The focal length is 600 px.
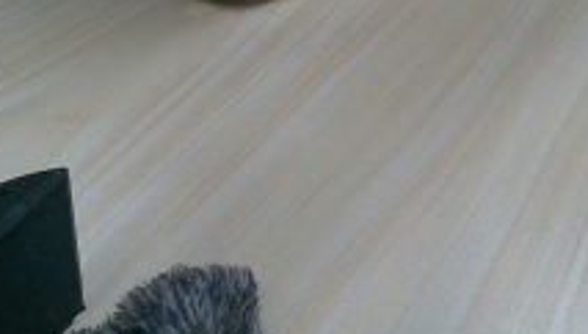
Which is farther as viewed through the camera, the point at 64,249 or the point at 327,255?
the point at 327,255

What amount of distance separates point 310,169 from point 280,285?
0.043m

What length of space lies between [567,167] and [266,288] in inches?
4.74

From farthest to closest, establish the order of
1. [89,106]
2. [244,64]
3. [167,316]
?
1. [244,64]
2. [89,106]
3. [167,316]

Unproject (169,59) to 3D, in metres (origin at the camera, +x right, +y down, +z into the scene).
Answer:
(-0.045, -0.039, 0.219)

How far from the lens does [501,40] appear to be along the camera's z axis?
0.255 meters

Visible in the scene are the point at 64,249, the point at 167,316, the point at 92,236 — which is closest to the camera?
the point at 64,249

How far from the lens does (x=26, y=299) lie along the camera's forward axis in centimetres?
7.6

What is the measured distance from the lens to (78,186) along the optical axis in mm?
181

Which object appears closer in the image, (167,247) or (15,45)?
(167,247)

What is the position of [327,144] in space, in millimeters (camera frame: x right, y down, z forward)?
(11, -8, 205)

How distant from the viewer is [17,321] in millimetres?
74

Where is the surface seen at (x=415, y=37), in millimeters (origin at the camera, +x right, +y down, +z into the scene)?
(50, -54, 247)

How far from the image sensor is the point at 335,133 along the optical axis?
0.209 m

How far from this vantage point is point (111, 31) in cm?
22.3

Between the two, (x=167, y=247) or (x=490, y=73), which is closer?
(x=167, y=247)

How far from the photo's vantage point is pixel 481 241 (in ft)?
0.624

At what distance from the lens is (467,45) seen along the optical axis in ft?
0.817

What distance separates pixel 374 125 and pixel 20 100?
0.120 meters

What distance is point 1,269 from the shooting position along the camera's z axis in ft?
0.231

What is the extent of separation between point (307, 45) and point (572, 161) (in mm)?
108

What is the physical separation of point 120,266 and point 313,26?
12.6 cm
